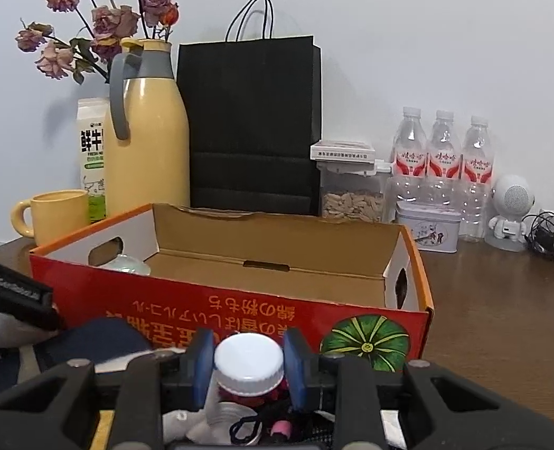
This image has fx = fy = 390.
The spot at pixel column 429, row 205 or the small white-capped bottle located at column 247, row 363, which one's closer?
[A] the spot at pixel column 429, row 205
[B] the small white-capped bottle located at column 247, row 363
[B]

Could you estimate how far the spot at pixel column 302, row 150 is from the camera?
[A] 37.4 cm
[B] 61.4 cm
[C] 22.8 cm
[D] 100.8 cm
[B]

Looking at this photo, what's the depth of the spot at pixel column 73, row 59?
[A] 30.1 cm
[B] 59.9 cm
[C] 119.1 cm
[D] 237.0 cm
[B]

20 cm: is the spot at pixel column 425, row 284 farther than that from the camera?
[A] Yes
[B] No
[A]

Say which is more distant from the camera: the spot at pixel column 84, row 12 or the spot at pixel column 137, row 161.
[A] the spot at pixel column 137, row 161
[B] the spot at pixel column 84, row 12
[B]

How far does the spot at pixel column 363, row 254 lie from the point of view of this shot?
[A] 45.4 cm
[B] 21.3 cm
[A]

